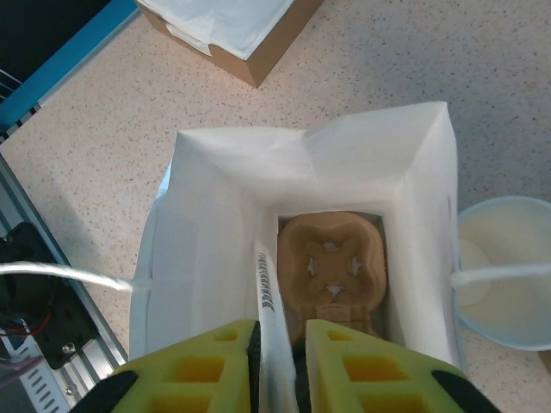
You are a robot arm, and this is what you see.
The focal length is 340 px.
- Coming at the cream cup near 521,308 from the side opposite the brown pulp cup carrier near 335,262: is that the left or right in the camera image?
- Right
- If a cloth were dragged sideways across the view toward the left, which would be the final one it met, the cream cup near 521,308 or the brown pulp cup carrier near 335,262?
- The brown pulp cup carrier
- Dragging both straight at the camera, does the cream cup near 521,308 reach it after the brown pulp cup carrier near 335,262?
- No
